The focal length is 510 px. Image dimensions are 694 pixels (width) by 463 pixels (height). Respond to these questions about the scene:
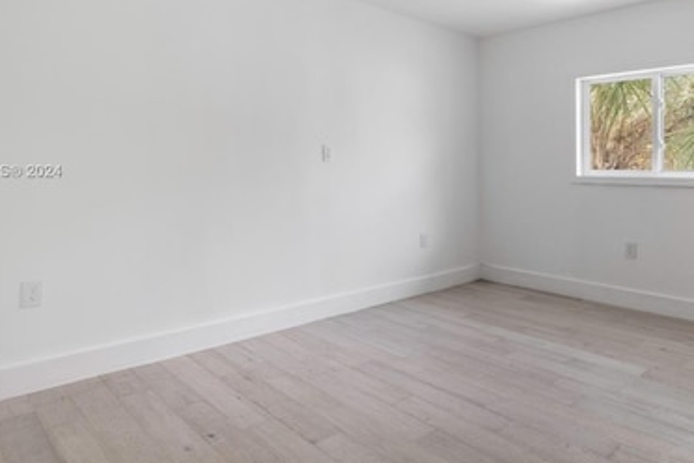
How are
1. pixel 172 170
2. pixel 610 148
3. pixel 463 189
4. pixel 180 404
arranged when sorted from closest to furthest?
pixel 180 404
pixel 172 170
pixel 610 148
pixel 463 189

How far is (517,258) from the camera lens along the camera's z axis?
15.7 ft

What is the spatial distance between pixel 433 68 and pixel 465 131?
29.4 inches

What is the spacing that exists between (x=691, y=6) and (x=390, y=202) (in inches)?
111

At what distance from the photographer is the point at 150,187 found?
10.5 ft

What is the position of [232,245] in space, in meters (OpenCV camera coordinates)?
(-0.73, 0.07, 3.56)

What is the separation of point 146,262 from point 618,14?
13.0 feet

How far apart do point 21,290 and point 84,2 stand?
1.55m

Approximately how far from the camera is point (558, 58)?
4.23 meters

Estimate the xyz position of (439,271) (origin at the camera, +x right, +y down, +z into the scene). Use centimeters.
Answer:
(91, 37, 484)

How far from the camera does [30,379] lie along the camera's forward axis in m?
2.96

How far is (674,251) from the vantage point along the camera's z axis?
11.8 feet

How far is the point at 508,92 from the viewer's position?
4690 mm

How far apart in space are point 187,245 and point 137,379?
79cm

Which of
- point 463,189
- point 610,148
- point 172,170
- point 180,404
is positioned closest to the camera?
point 180,404

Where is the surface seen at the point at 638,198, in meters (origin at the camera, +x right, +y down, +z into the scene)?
(2.36, -0.26, 3.79)

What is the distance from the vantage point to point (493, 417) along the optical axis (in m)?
2.38

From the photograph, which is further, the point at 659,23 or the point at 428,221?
the point at 428,221

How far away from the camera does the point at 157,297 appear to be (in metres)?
3.31

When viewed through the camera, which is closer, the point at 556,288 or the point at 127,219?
the point at 127,219

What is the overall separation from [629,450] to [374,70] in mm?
3232

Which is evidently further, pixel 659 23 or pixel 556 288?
pixel 556 288

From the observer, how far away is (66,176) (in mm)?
2965
